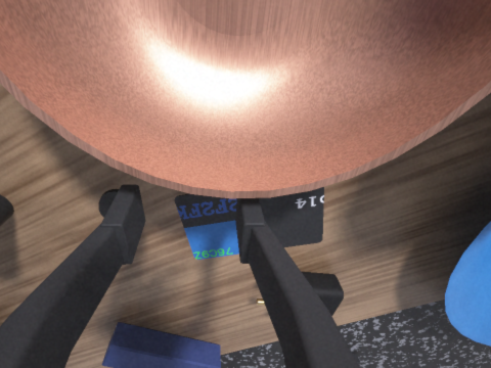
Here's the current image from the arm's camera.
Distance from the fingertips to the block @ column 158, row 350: 16.5 centimetres.
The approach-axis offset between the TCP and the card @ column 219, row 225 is 2.8 centimetres.
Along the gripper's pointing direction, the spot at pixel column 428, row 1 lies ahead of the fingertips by 1.0 centimetres.
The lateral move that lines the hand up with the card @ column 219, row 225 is 1.4 centimetres right.
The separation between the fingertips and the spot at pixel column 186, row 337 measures 17.3 centimetres.
